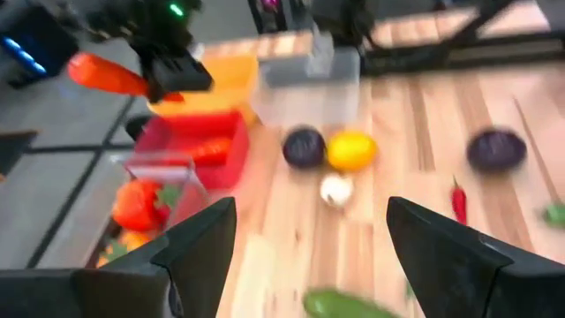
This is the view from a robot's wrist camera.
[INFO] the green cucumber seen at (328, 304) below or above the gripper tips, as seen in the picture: below
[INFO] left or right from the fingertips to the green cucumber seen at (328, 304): right
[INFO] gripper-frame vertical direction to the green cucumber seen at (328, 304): down
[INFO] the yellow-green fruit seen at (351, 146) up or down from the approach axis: down
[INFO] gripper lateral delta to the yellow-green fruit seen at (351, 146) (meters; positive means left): -0.08
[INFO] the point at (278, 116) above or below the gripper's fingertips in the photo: above
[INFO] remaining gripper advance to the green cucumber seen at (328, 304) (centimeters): 14
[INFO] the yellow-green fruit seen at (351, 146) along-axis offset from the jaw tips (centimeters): 30
